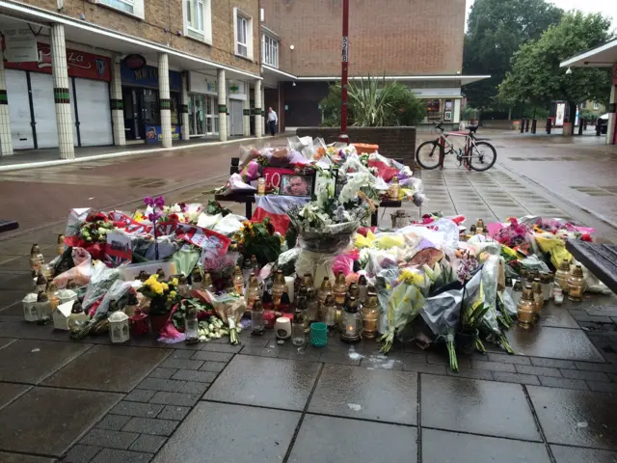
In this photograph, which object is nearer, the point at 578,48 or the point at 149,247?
the point at 149,247

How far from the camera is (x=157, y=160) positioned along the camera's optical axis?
15.7 m

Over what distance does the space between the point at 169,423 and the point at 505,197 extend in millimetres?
8047

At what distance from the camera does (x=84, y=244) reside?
4.36 m

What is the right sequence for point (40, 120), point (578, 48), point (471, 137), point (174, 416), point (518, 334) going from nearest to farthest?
1. point (174, 416)
2. point (518, 334)
3. point (471, 137)
4. point (40, 120)
5. point (578, 48)

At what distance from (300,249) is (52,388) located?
82.5 inches

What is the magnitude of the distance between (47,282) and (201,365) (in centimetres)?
168

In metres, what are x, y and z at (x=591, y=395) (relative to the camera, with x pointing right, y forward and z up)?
(1.46, 2.66, -0.85)

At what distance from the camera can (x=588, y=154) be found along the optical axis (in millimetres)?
18531

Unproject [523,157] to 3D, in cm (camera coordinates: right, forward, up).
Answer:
(730, 1747, 251)

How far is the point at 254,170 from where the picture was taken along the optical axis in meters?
5.48

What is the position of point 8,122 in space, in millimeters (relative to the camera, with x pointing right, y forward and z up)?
(-8934, 15273, 3226)

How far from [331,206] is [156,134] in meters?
21.6

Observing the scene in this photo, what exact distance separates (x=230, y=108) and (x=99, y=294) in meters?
30.1

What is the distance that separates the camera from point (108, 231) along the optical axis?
14.3ft

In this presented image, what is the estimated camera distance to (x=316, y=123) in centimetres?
4231

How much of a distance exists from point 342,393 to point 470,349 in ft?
3.03

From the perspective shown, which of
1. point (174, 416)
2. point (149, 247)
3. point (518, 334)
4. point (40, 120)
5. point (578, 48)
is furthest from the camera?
point (578, 48)

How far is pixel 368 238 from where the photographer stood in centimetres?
474

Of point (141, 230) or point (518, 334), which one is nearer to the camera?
point (518, 334)

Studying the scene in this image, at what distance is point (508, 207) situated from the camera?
26.5ft

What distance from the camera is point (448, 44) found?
40.8 metres

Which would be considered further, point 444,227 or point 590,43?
point 590,43
